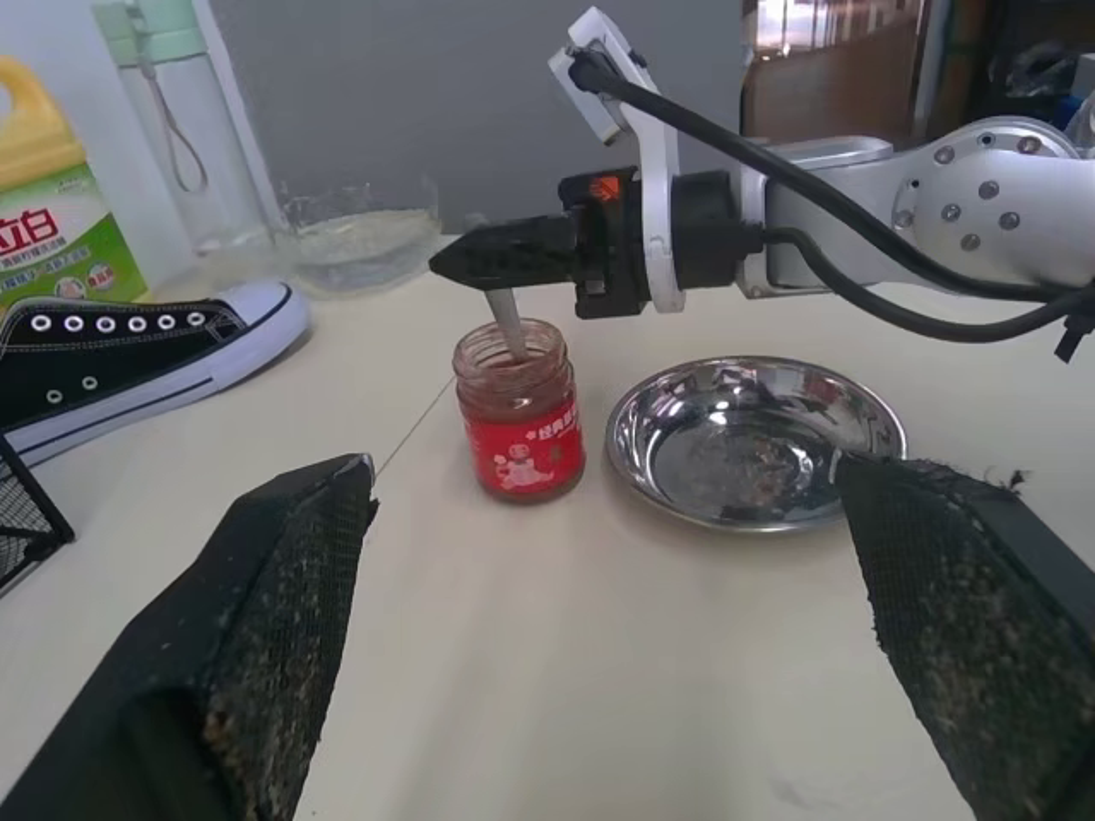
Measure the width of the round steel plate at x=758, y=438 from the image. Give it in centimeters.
~13.6 cm.

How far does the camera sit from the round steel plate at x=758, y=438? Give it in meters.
~0.344 m.

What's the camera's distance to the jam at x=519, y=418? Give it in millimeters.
~299 mm.

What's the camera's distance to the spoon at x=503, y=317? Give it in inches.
~11.9 in.

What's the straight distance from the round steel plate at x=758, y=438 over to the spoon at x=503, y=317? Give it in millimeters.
~144 mm.

